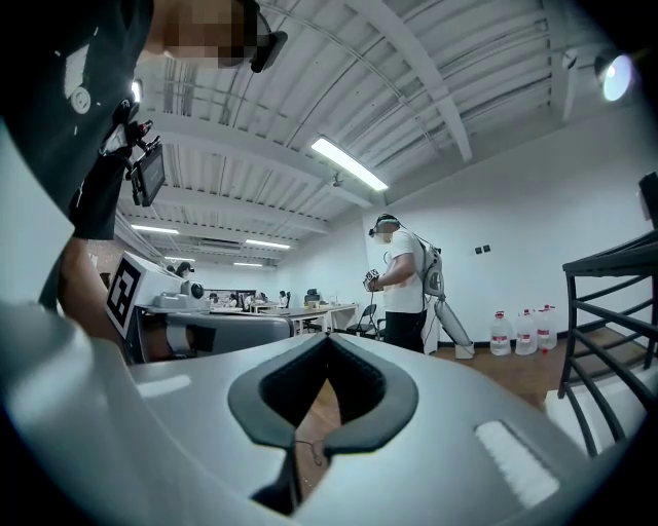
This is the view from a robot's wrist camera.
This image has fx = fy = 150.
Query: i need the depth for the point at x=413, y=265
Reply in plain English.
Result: It's about 0.90 meters away.
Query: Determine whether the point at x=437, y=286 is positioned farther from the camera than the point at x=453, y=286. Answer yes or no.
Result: no
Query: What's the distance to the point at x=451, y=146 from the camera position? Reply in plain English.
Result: About 1.75 meters from the camera.
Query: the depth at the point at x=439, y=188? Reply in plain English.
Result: It's 2.08 meters away.
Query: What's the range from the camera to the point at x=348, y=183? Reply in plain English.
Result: It's about 2.50 meters away.
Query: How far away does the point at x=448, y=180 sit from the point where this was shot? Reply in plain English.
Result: It's about 1.95 meters away.
